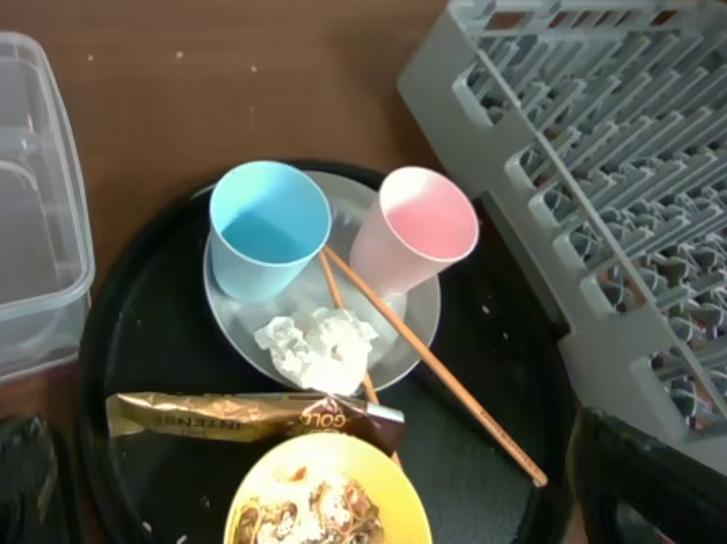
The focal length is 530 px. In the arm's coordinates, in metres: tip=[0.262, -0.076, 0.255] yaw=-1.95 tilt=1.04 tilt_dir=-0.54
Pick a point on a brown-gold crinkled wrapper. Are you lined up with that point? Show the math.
Brown-gold crinkled wrapper: pixel (239, 419)
Spot straight below the gripper: (189, 538)
Offset right in the picture ≈ 0.019 m
Offset up in the picture ≈ 0.061 m
Picture right, in the arm's axes = (cos(yaw), sin(yaw)) = (cos(-1.95), sin(-1.95)) = (-0.370, -0.929)
Picture up, in the arm's axes = (-sin(yaw), cos(yaw)) = (0.929, -0.370)
Move = offset right × picture right + offset up × picture up = 0.019 × (-0.370, -0.929) + 0.061 × (0.929, -0.370) = (0.050, -0.040) m
Goal = tip + move = (0.262, -0.076) + (0.050, -0.040) = (0.312, -0.116) m
Length of the move = √(0.050² + (-0.040)²) = 0.064 m
Lined up (within 0.02 m)? 0.064 ≥ 0.02, so no
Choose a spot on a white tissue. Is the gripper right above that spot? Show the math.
White tissue: pixel (319, 342)
Spot straight below the gripper: (189, 538)
Offset right in the picture ≈ 0.065 m
Offset up in the picture ≈ 0.112 m
Picture right, in the arm's axes = (cos(yaw), sin(yaw)) = (cos(-1.95), sin(-1.95)) = (-0.370, -0.929)
Picture up, in the arm's axes = (-sin(yaw), cos(yaw)) = (0.929, -0.370)
Move = offset right × picture right + offset up × picture up = 0.065 × (-0.370, -0.929) + 0.112 × (0.929, -0.370) = (0.080, -0.102) m
Goal = tip + move = (0.262, -0.076) + (0.080, -0.102) = (0.342, -0.178) m
Length of the move = √(0.080² + (-0.102)²) = 0.130 m
Lined up (within 0.02 m)? 0.130 ≥ 0.02, so no
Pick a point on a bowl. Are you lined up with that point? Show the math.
Bowl: pixel (330, 453)
Spot straight below the gripper: (189, 538)
Offset right in the picture ≈ 0.079 m
Offset up in the picture ≈ 0.048 m
Picture right, in the arm's axes = (cos(yaw), sin(yaw)) = (cos(-1.95), sin(-1.95)) = (-0.370, -0.929)
Picture up, in the arm's axes = (-sin(yaw), cos(yaw)) = (0.929, -0.370)
Move = offset right × picture right + offset up × picture up = 0.079 × (-0.370, -0.929) + 0.048 × (0.929, -0.370) = (0.015, -0.091) m
Goal = tip + move = (0.262, -0.076) + (0.015, -0.091) = (0.277, -0.167) m
Length of the move = √(0.015² + (-0.091)²) = 0.092 m
Lined up (within 0.02 m)? 0.092 ≥ 0.02, so no
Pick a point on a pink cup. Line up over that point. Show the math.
Pink cup: pixel (432, 203)
Spot straight below the gripper: (189, 538)
Offset right in the picture ≈ 0.143 m
Offset up in the picture ≈ 0.222 m
Picture right, in the arm's axes = (cos(yaw), sin(yaw)) = (cos(-1.95), sin(-1.95)) = (-0.370, -0.929)
Picture up, in the arm's axes = (-sin(yaw), cos(yaw)) = (0.929, -0.370)
Move = offset right × picture right + offset up × picture up = 0.143 × (-0.370, -0.929) + 0.222 × (0.929, -0.370) = (0.153, -0.215) m
Goal = tip + move = (0.262, -0.076) + (0.153, -0.215) = (0.415, -0.291) m
Length of the move = √(0.153² + (-0.215)²) = 0.264 m
Lined up already (within 0.02 m)? 0.264 ≥ 0.02, so no
